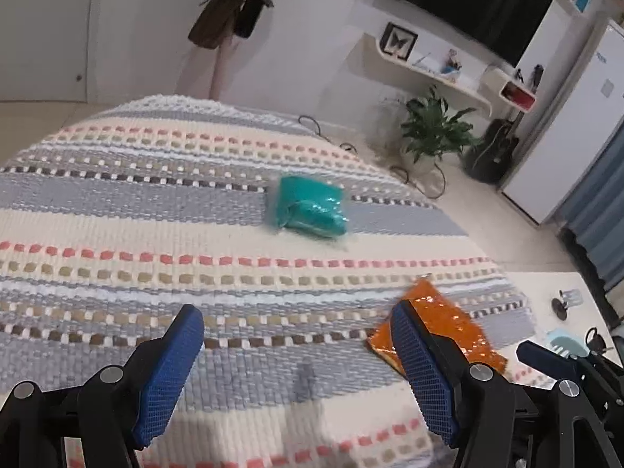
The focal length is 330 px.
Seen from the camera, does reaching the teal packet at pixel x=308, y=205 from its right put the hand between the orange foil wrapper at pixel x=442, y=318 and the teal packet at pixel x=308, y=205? yes
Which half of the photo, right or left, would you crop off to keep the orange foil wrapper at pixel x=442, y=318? left
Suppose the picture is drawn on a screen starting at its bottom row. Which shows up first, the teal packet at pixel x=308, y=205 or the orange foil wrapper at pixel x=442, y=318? the orange foil wrapper
